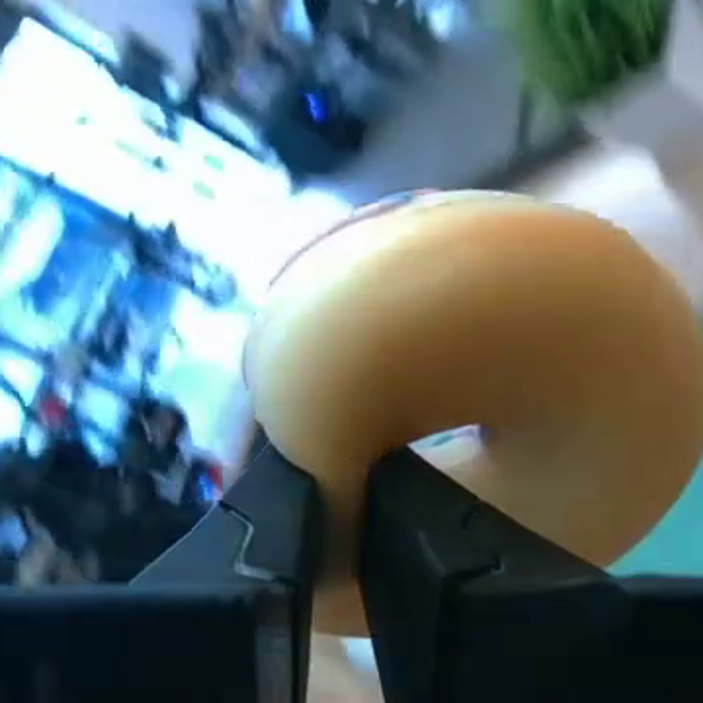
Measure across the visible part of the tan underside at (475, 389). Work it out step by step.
Real size ≈ 6.5 cm
Edge pixels: (278, 444), (701, 327)
Size in pixels = √((701 − 278)² + (444 − 327)²) = 439 px
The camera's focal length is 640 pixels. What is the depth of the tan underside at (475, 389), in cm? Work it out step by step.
Depth = focal length × real size ÷ size in pixels = 640 × 6.5 ÷ 439 = 9.5 cm
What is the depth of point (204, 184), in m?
3.888
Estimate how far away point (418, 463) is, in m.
0.089
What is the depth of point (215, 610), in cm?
3.5
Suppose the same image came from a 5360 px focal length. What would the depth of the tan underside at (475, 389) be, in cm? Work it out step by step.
Depth = focal length × real size ÷ size in pixels = 5360 × 6.5 ÷ 439 = 79.4 cm
